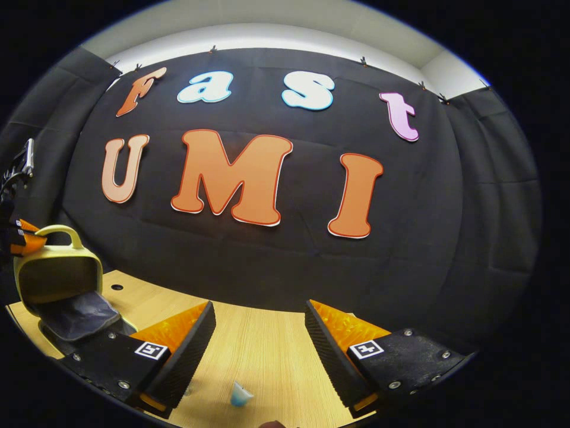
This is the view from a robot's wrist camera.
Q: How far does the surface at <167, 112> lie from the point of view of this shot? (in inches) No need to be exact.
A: Around 22in
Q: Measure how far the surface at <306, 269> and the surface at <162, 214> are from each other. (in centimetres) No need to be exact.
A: Around 55cm
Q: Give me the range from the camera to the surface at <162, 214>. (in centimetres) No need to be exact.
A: Around 57cm
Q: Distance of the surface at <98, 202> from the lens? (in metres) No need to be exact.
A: Around 0.55m
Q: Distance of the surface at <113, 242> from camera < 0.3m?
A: No
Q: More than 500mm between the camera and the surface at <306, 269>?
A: Yes
